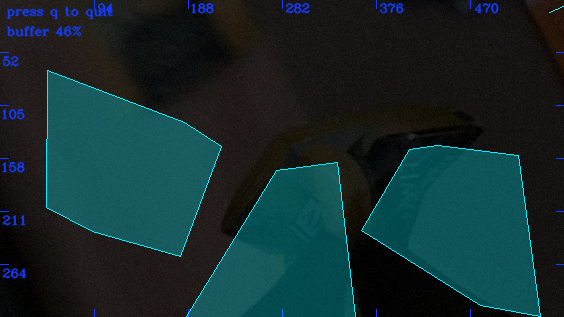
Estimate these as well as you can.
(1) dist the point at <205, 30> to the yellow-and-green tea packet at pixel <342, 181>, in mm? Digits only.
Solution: 86
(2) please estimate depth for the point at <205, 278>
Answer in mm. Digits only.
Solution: 175
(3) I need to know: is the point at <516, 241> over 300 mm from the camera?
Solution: nope
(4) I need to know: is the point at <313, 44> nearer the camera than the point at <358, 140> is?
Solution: nope
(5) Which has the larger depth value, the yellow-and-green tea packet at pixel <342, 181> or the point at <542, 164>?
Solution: point at <542, 164>
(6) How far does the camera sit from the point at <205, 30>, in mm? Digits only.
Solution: 150
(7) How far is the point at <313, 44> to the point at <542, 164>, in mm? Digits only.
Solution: 84
